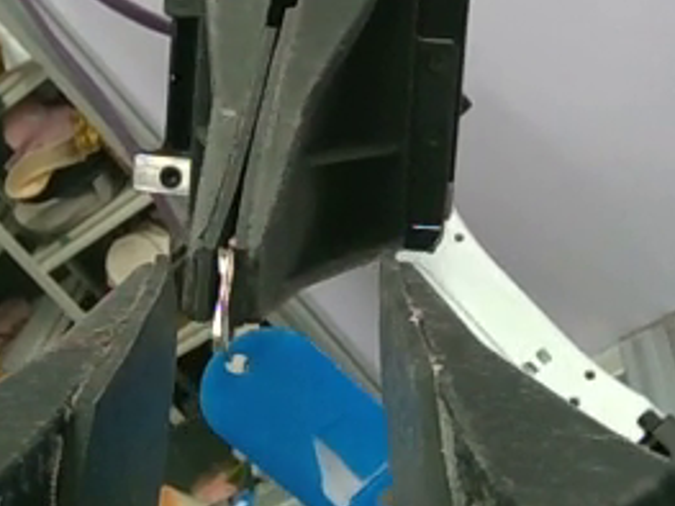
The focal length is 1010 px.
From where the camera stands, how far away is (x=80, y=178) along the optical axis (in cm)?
250.1

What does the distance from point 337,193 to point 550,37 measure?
1.854 feet

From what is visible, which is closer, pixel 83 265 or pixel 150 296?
pixel 150 296

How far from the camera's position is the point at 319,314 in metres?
0.893

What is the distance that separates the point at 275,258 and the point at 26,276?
2.960 metres

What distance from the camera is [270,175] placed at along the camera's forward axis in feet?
0.584

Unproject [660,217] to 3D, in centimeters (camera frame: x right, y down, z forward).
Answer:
(25.9, -3.0, 81.4)

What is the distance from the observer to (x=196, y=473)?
8.485ft

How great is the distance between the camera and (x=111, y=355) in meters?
0.107

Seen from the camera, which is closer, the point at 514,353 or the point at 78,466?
the point at 78,466

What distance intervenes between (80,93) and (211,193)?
62.2 centimetres

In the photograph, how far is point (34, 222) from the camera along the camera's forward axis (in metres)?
2.601

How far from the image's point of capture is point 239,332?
168 mm

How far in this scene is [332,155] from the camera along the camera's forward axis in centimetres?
20.8

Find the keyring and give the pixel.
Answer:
(301, 419)

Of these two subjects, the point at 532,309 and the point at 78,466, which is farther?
the point at 532,309

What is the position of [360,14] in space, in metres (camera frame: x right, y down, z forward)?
(0.005, -0.048, 0.200)

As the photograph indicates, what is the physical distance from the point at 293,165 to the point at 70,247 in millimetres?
2520
